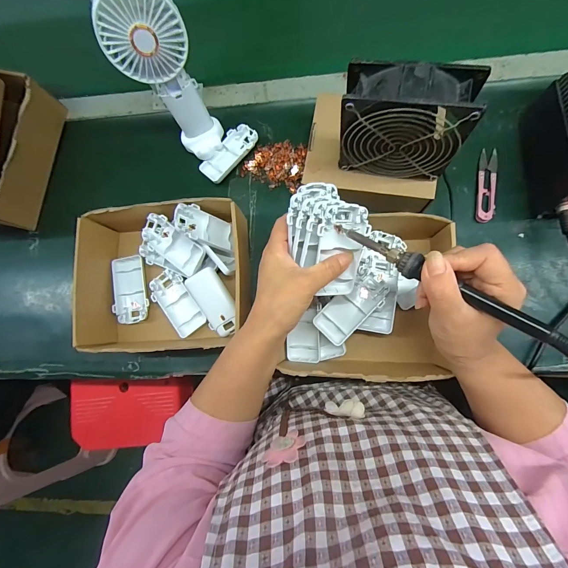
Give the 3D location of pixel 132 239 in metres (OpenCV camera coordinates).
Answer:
(-0.237, -0.070, 0.474)

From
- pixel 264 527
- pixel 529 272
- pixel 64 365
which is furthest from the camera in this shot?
pixel 64 365

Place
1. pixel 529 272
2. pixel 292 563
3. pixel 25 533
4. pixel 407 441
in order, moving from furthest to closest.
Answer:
1. pixel 25 533
2. pixel 529 272
3. pixel 407 441
4. pixel 292 563

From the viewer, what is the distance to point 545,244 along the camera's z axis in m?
0.383

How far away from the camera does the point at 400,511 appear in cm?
19.6

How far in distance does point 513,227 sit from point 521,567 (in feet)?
1.212

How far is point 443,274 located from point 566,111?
283 millimetres

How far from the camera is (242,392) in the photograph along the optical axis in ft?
1.029

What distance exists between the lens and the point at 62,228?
0.490 metres

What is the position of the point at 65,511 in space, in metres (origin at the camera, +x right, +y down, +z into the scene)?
(-0.879, 0.915, 1.199)

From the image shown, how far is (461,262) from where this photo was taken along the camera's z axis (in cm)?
23.1

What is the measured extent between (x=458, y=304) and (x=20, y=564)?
1.876 meters

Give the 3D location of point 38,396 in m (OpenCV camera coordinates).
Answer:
(-0.682, 0.313, 0.836)

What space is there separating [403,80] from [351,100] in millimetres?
46

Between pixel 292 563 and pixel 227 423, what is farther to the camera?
pixel 227 423

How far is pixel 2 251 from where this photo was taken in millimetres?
471

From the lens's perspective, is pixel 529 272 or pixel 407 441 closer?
pixel 407 441

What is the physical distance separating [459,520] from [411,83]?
1.088ft

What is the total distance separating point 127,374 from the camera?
0.427m

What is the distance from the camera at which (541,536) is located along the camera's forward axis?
17.9 cm

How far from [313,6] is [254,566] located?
0.830 metres

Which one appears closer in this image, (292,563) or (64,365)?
(292,563)

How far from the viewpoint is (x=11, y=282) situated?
47.1cm
